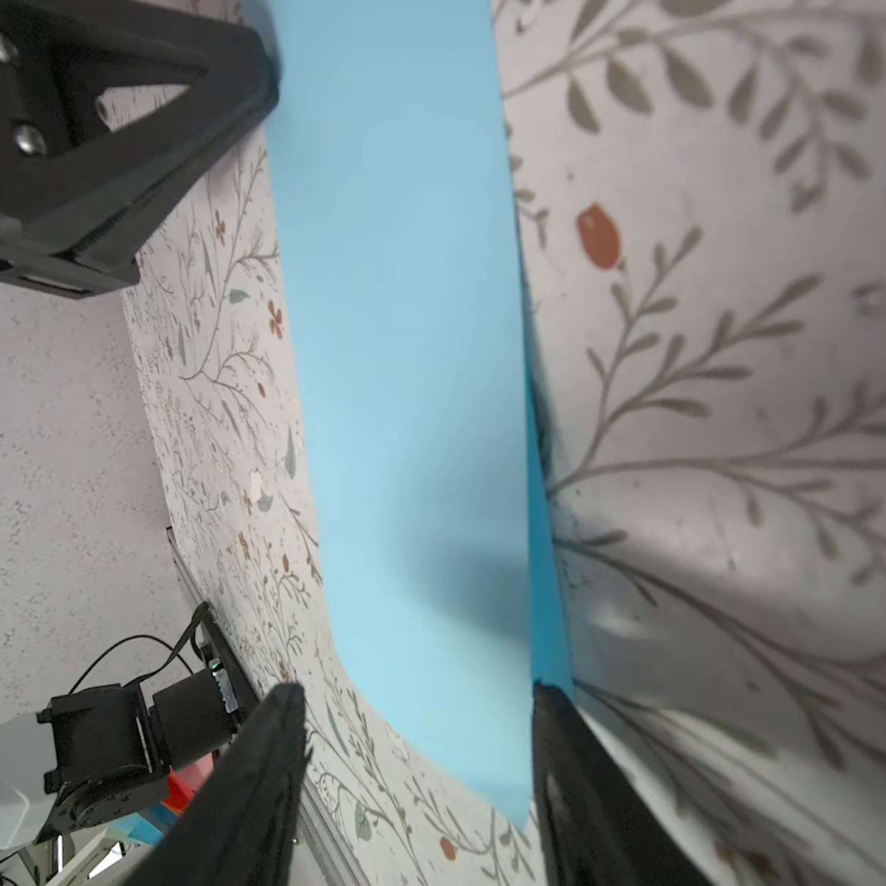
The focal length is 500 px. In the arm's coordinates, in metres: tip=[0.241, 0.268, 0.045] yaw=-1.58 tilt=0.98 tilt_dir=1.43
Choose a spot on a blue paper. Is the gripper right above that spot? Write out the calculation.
Blue paper: at (389, 158)
Where the gripper would land: (510, 654)
Gap right in the image ~ -0.045 m
Gap up in the image ~ 0.095 m
Image right, in the arm's axes = (cos(yaw), sin(yaw)) = (cos(-1.58), sin(-1.58)) = (-0.009, -1.000)
Image up, in the arm's axes = (-sin(yaw), cos(yaw)) = (1.000, -0.009)
Move = gap right * image right + gap up * image up = -0.045 * (-0.009, -1.000) + 0.095 * (1.000, -0.009) = (0.095, 0.044) m
Target = tip + move = (0.241, 0.268) + (0.095, 0.044) = (0.336, 0.312) m
Length of the move = sqrt(0.095**2 + 0.044**2) = 0.105 m
Lined up (within 0.02 m)? 0.105 >= 0.02, so no
